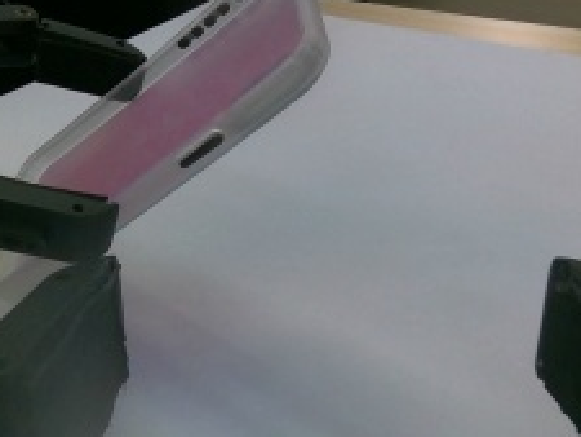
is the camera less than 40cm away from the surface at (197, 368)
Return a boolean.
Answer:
True
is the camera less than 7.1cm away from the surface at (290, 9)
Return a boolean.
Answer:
False
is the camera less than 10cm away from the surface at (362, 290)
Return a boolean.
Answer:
False
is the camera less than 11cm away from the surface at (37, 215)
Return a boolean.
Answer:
False
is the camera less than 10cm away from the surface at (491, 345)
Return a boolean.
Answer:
False
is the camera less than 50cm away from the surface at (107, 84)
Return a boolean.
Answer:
True
